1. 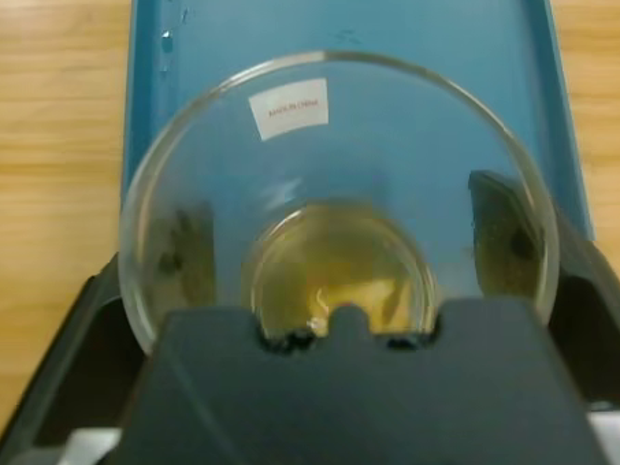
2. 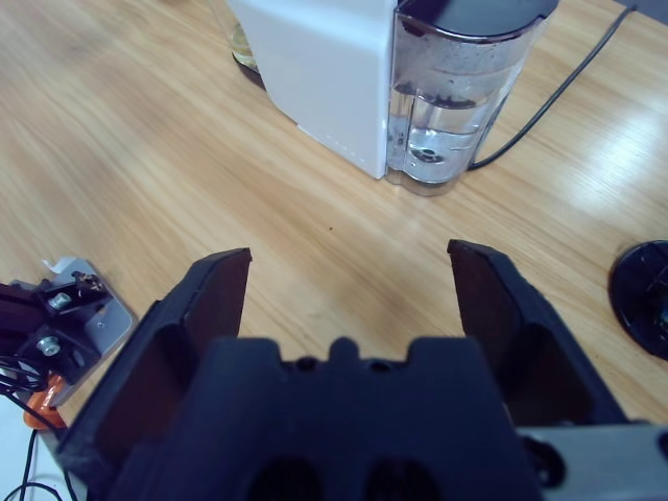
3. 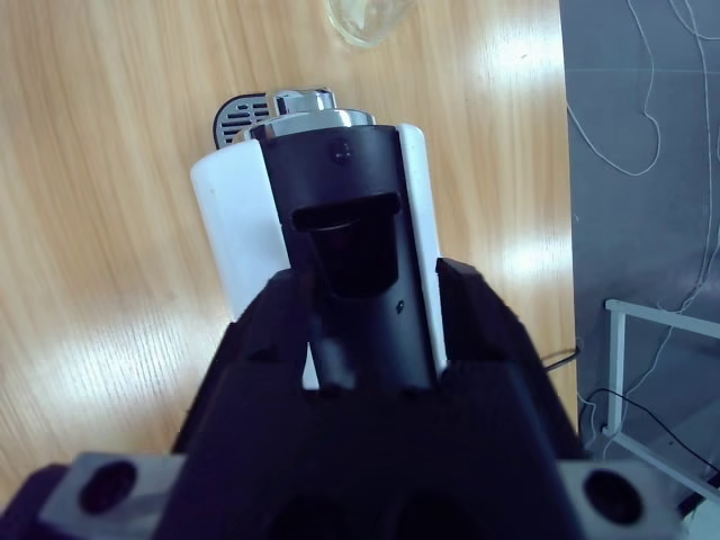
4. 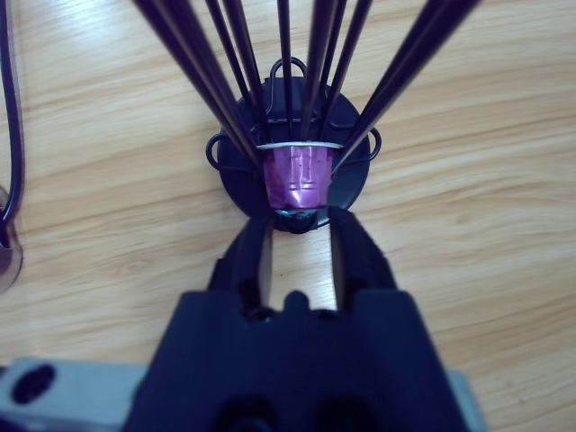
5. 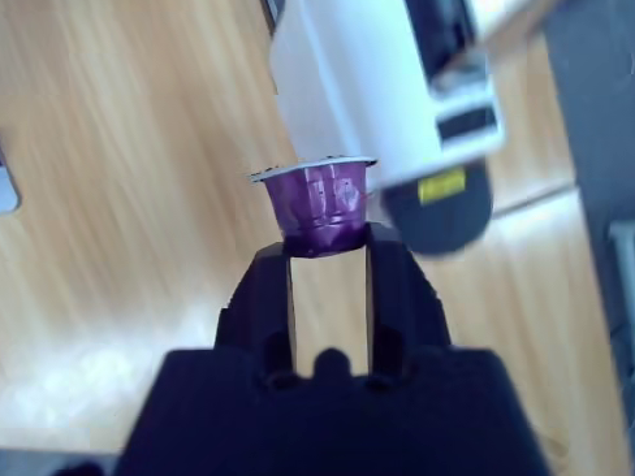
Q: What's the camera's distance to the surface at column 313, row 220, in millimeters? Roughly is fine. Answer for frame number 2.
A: Around 325 mm
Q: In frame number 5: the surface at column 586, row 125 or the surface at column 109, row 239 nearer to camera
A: The surface at column 109, row 239
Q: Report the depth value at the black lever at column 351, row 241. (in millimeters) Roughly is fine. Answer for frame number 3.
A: Around 115 mm
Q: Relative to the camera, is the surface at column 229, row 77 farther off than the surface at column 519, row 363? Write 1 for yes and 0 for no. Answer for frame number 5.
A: 0
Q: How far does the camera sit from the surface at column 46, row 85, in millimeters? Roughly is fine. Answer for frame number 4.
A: Around 194 mm
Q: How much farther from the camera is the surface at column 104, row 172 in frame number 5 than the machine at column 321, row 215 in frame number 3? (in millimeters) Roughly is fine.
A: 276 mm
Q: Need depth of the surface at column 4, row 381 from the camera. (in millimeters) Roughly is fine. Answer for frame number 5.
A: Around 360 mm
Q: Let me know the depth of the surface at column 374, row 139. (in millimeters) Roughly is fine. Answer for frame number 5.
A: Around 289 mm
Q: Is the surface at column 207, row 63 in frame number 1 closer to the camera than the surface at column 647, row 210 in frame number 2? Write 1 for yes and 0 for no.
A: 1
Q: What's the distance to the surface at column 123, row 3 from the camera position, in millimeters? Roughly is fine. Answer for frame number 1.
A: Around 181 mm
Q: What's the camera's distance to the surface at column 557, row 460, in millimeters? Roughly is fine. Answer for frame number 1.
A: Around 39 mm
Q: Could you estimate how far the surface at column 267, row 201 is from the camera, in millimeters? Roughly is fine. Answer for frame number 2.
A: Around 337 mm
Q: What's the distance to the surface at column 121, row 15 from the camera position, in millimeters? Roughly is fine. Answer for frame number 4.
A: Around 194 mm
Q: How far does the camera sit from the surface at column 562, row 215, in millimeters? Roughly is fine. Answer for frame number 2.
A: Around 302 mm
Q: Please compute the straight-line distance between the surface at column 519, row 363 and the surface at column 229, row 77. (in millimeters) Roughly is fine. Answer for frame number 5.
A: Around 546 mm
